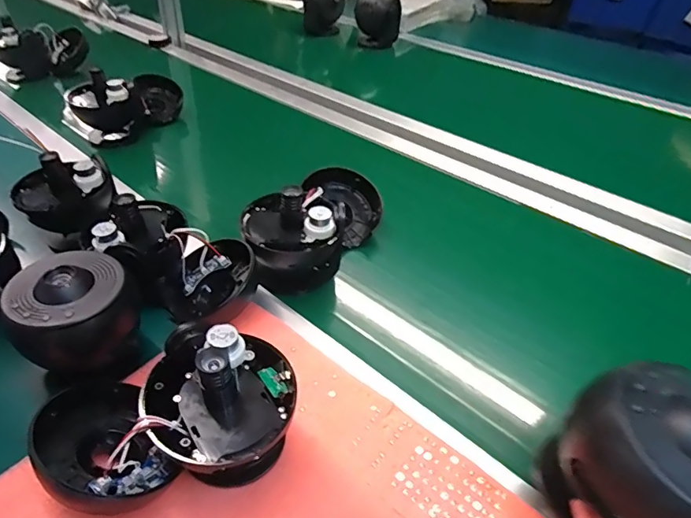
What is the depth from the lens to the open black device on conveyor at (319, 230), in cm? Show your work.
Edge pixels: (254, 261), (382, 202)
Real size across the view ≈ 17.8 cm
Size in pixels = √((382 - 254)² + (261 - 202)²) = 141 px
Focal length ≈ 450 px
Distance from the camera = focal length · real size / size in pixels = 450 · 17.8 / 141 = 56.8 cm
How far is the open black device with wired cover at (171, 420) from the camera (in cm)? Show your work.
Edge pixels: (28, 447), (298, 388)
Real size across the view ≈ 21.8 cm
Size in pixels = √((298 - 28)² + (447 - 388)²) = 276 px
Distance from the camera = focal length · real size / size in pixels = 450 · 21.8 / 276 = 35.5 cm
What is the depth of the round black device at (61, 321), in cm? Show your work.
Edge pixels: (0, 313), (141, 313)
Real size across the view ≈ 13.3 cm
Size in pixels = 141 - 0 = 141 px
Distance from the camera = focal length · real size / size in pixels = 450 · 13.3 / 141 = 42.4 cm
